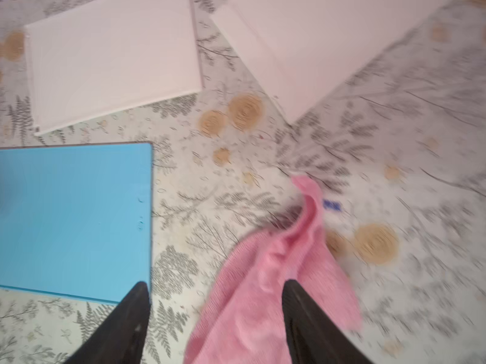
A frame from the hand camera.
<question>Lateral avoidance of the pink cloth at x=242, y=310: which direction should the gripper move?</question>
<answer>Left.</answer>
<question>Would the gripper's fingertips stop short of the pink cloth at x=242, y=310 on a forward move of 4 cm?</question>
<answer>Yes.</answer>
